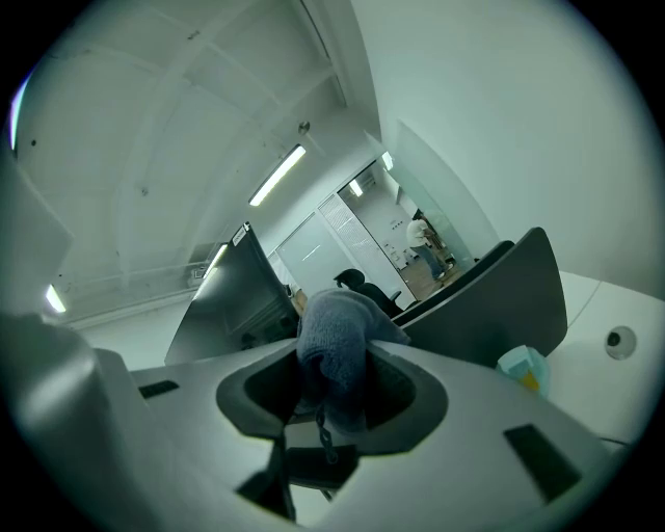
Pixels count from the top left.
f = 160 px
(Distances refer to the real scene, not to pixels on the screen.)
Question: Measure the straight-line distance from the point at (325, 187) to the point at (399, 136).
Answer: 143 cm.

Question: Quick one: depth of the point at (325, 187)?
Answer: 260 cm.

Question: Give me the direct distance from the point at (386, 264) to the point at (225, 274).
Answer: 246 cm.

